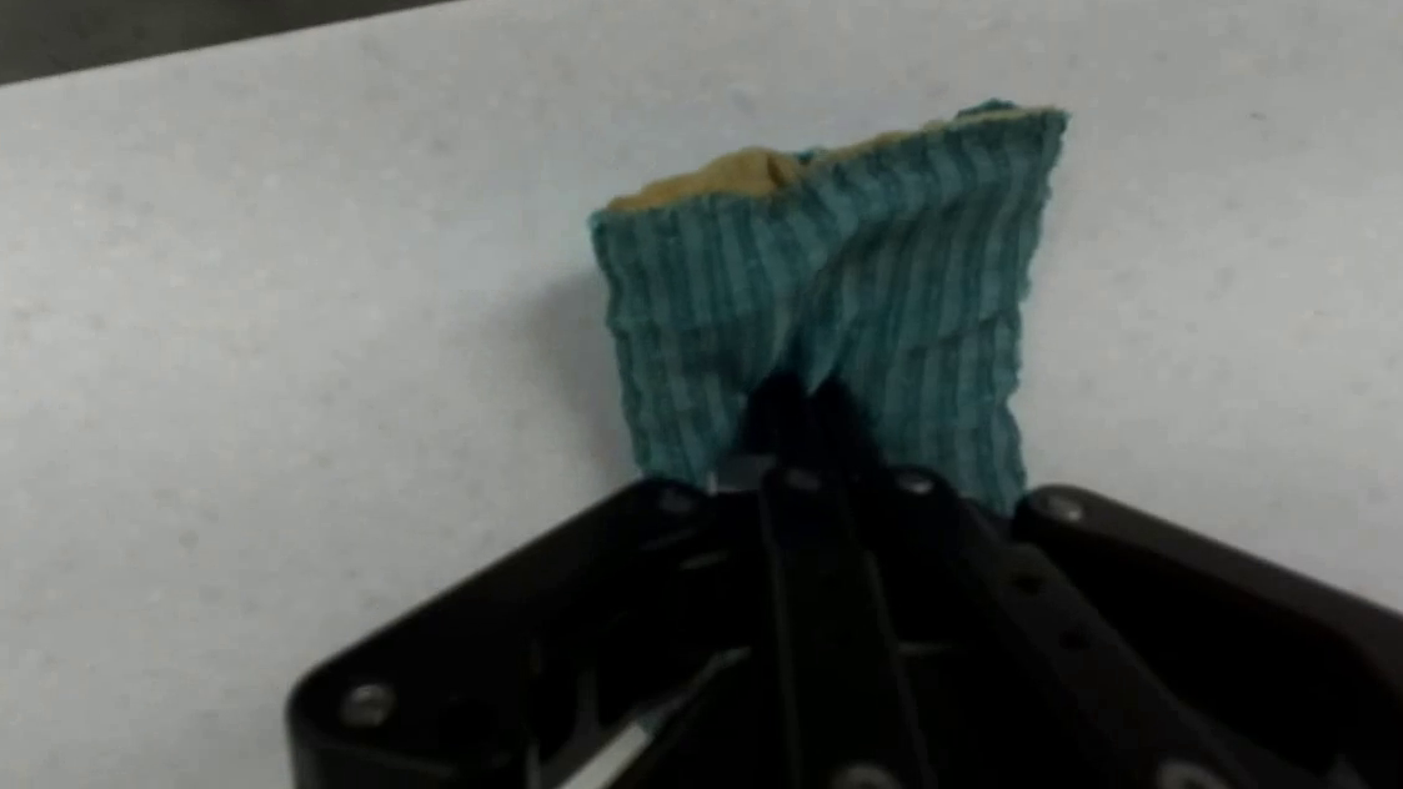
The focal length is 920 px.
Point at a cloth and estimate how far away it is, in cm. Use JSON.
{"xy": [823, 262], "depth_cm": 14.7}
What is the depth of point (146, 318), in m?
0.164
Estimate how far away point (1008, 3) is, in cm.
17.0
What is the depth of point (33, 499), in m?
0.167
